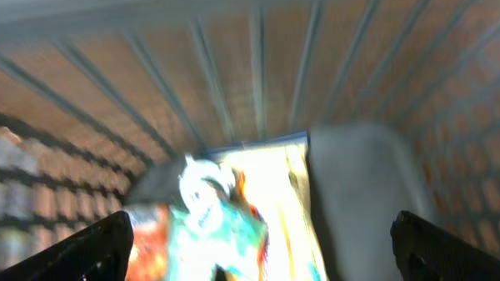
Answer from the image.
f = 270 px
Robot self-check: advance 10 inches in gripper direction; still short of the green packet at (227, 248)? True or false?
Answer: false
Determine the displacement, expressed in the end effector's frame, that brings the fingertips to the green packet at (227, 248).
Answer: left 3.1 centimetres, then down 14.5 centimetres, then forward 11.5 centimetres
